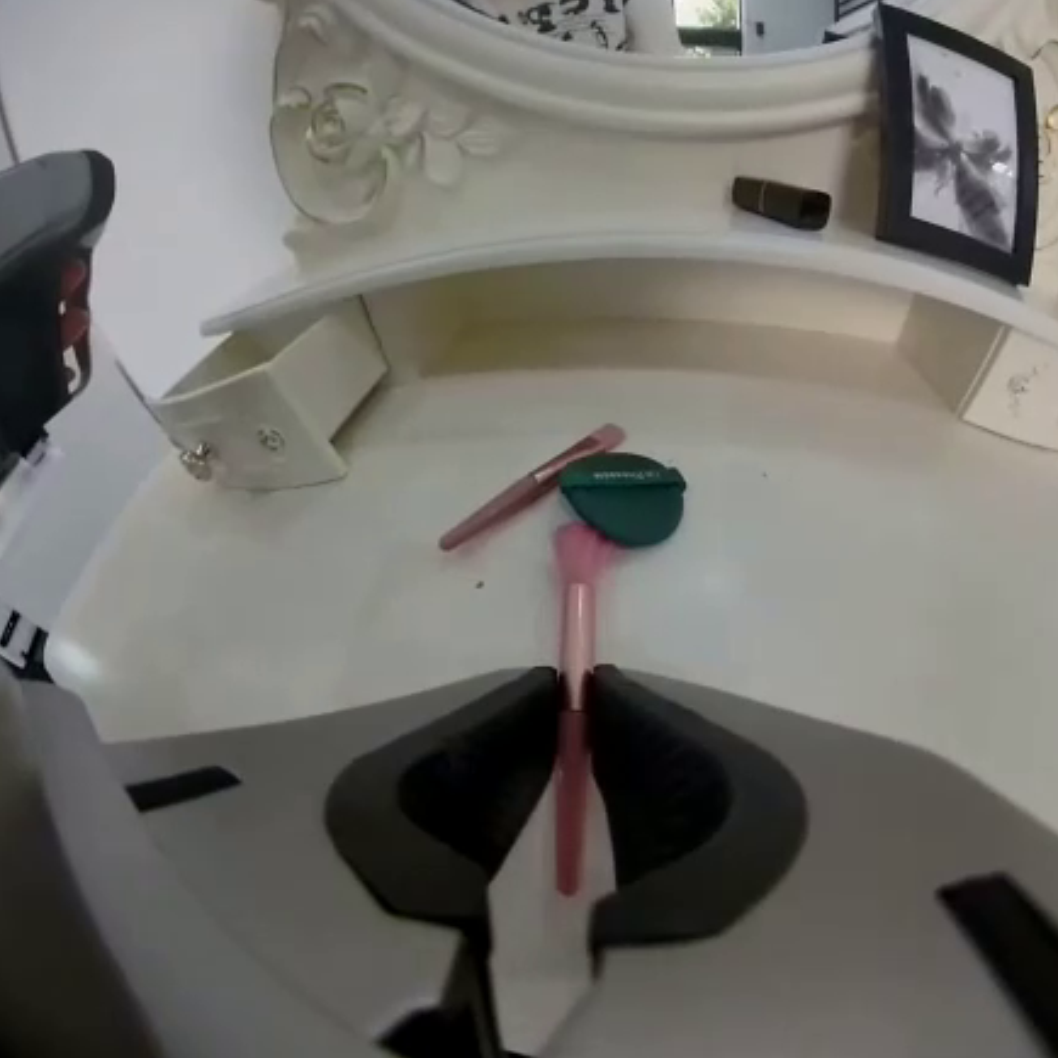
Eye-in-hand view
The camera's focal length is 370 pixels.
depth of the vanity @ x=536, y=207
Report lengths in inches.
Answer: The vanity @ x=536, y=207 sits 9 in from the camera.
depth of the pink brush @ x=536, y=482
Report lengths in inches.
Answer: The pink brush @ x=536, y=482 sits 7 in from the camera.
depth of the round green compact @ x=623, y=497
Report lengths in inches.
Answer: The round green compact @ x=623, y=497 sits 6 in from the camera.
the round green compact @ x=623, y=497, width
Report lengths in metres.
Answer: Width-wise, the round green compact @ x=623, y=497 comes in at 0.05 m.
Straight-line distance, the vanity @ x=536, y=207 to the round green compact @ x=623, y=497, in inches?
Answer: Taking depth into account, the vanity @ x=536, y=207 and the round green compact @ x=623, y=497 are 9 in apart.
